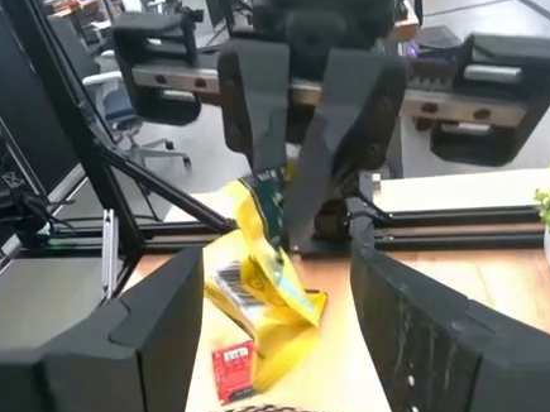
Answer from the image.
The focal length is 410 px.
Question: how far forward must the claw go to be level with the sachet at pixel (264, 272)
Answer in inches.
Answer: Approx. 0.2 inches.

